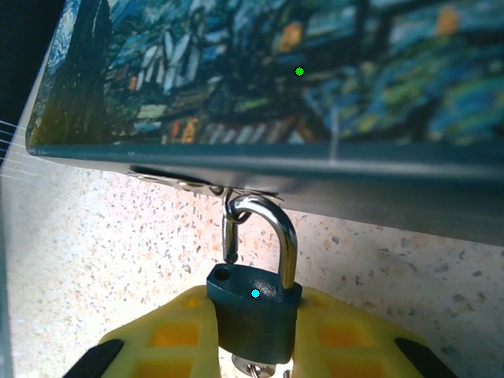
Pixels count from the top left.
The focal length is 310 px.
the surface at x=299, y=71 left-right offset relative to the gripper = Right 0.5 cm.
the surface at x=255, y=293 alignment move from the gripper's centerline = Left 0.1 cm / up 1.5 cm.
